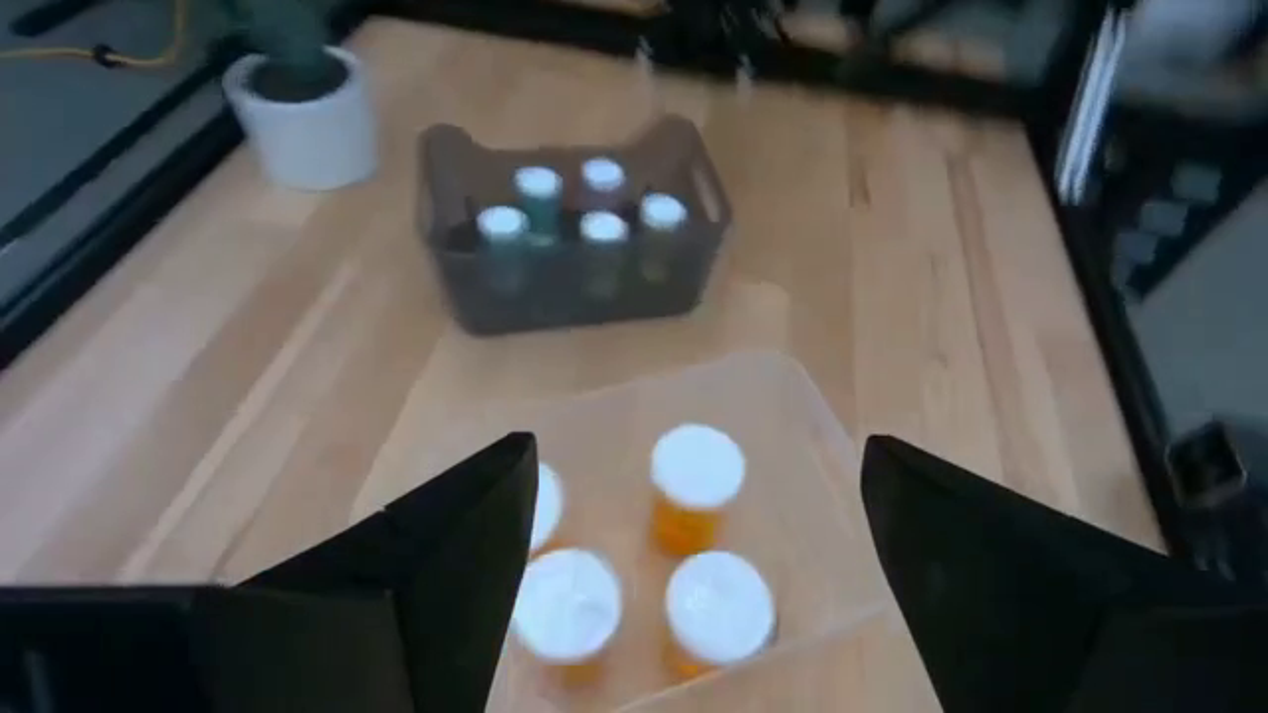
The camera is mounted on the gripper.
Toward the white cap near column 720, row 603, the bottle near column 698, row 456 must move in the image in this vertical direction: down.
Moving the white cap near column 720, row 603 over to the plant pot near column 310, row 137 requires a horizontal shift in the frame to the left.
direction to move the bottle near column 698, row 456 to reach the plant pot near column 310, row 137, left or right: left
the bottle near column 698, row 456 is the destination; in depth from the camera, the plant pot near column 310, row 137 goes closer
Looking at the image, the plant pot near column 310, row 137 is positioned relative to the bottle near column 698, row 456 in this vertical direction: up.
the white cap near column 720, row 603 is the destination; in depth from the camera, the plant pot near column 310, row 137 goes closer
